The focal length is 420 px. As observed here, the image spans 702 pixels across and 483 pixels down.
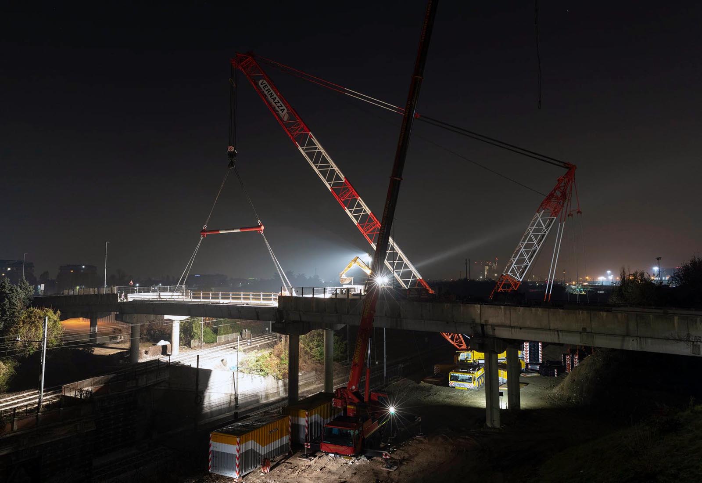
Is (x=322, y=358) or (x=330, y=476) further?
(x=322, y=358)

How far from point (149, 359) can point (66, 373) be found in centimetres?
1006

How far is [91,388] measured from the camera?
4159 centimetres

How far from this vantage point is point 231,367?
54188 mm

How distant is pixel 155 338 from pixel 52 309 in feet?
76.5

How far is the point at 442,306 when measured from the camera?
29.5 metres

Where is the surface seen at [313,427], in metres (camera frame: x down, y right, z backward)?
(11.92, -2.43, -27.06)

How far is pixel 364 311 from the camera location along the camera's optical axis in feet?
93.8

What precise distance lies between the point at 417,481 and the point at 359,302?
14455mm

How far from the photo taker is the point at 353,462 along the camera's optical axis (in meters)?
24.3

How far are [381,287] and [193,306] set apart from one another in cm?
2491

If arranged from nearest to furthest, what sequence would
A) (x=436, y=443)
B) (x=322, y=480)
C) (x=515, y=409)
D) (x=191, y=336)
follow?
(x=322, y=480) < (x=436, y=443) < (x=515, y=409) < (x=191, y=336)

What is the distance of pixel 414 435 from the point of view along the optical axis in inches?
1193

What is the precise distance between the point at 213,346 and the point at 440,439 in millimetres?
48012

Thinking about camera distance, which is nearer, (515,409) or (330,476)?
(330,476)

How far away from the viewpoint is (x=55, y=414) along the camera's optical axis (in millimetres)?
34781

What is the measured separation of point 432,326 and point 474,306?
347cm

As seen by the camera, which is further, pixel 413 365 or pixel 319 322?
pixel 413 365

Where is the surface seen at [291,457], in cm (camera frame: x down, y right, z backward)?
(1302, -361, -2548)

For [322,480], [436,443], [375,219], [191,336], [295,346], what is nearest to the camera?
[322,480]

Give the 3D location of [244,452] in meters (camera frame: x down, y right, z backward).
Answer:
(11.51, -5.81, -23.09)

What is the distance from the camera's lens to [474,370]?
1818 inches

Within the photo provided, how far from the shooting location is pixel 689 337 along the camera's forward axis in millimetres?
21672
